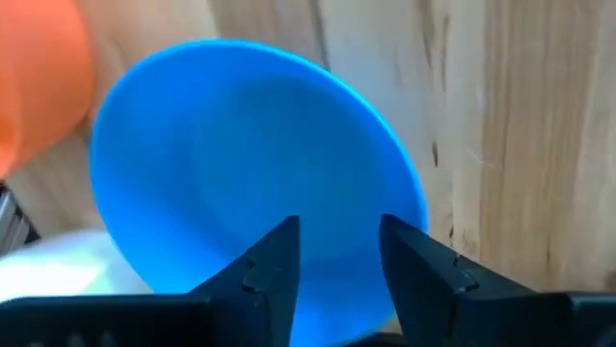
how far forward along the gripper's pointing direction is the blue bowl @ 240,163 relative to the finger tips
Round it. Approx. 4 cm.
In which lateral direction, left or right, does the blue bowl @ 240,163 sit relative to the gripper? Left.
